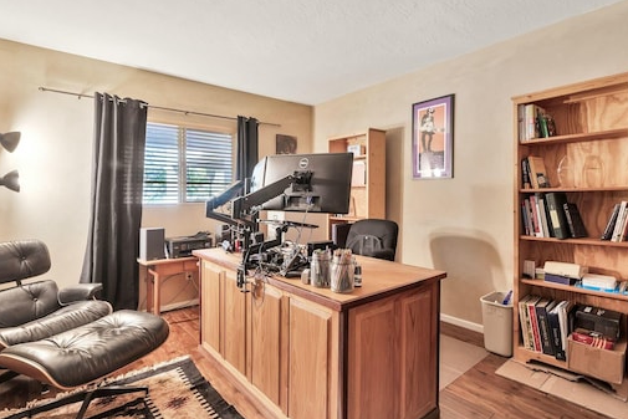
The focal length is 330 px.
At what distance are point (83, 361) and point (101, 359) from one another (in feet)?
0.24

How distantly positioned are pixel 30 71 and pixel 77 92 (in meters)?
0.34

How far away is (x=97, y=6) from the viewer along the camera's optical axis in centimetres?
237

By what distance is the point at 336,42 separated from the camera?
2.78 m

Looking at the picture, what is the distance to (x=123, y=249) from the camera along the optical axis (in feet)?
11.2

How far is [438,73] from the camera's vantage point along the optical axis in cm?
310

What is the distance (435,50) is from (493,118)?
0.80 meters

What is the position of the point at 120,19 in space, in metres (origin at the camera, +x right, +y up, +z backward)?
(-1.40, 1.39, -2.52)

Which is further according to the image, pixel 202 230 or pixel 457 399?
pixel 202 230

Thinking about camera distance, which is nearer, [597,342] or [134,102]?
[597,342]

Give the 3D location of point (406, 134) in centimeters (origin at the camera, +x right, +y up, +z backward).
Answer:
(101, 81, -346)

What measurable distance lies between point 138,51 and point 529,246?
12.2 ft

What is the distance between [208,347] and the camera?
2.58 metres

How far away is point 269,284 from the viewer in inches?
69.9

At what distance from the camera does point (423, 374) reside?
169 cm

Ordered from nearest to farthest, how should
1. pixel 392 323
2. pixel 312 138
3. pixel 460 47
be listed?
1. pixel 392 323
2. pixel 460 47
3. pixel 312 138

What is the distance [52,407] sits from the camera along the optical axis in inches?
81.2

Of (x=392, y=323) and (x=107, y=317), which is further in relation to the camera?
(x=107, y=317)

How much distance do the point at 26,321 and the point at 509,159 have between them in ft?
12.4

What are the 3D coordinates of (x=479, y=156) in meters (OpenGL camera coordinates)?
(1.49, 0.48, -2.79)

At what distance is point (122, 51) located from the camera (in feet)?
10.2

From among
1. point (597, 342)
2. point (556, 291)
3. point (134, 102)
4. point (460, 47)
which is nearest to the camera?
point (597, 342)

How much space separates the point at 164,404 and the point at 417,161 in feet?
9.33
